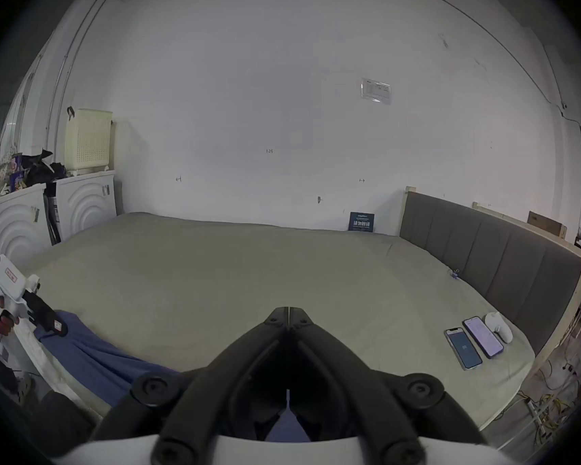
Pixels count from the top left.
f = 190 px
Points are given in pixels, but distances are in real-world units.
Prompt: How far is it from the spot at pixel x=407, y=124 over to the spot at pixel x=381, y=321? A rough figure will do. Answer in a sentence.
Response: The distance separating the spot at pixel x=407, y=124 and the spot at pixel x=381, y=321 is roughly 126 cm.

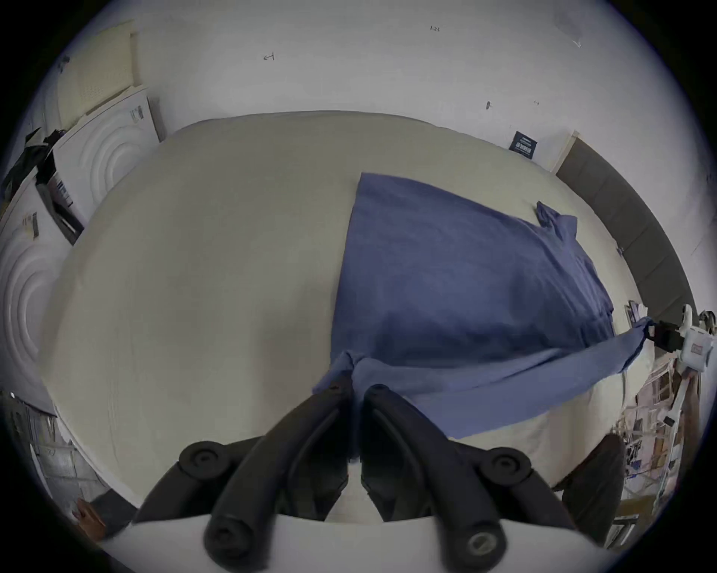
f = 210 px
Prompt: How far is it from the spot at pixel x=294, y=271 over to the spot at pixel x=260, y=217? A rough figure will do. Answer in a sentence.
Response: The distance separating the spot at pixel x=294, y=271 and the spot at pixel x=260, y=217 is roughly 11 cm.

